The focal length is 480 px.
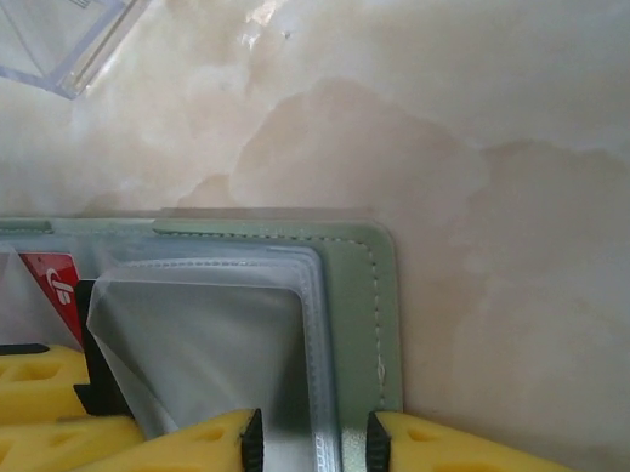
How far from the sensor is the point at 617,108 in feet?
0.205

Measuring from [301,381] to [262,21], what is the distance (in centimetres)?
6.9

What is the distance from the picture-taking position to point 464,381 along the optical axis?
8.3 cm

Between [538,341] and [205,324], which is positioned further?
[205,324]

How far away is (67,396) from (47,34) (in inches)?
3.49

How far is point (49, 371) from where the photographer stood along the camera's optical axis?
124 millimetres

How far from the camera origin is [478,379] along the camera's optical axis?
0.267ft

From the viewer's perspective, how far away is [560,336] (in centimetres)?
7.3

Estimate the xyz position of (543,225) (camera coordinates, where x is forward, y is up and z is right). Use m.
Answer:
(0.071, 0.002, 0.034)

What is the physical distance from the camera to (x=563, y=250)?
0.070 metres

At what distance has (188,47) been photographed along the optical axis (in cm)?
9.6

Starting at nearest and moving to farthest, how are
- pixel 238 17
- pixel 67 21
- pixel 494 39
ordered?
pixel 494 39 → pixel 238 17 → pixel 67 21

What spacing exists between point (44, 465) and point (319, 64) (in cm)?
8.8

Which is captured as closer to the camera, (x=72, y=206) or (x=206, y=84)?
(x=206, y=84)

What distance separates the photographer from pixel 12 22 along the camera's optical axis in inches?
4.86

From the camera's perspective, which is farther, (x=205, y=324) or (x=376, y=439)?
(x=205, y=324)

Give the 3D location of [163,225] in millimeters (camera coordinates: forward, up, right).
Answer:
(111, 2, -35)

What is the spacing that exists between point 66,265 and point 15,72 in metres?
0.053

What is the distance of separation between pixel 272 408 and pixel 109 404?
4.4 cm

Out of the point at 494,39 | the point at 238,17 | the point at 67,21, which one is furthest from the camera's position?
the point at 67,21

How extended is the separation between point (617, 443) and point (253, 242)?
71 millimetres

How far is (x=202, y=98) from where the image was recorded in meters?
0.098

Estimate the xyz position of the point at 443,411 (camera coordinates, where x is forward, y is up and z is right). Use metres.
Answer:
(0.087, -0.032, 0.024)
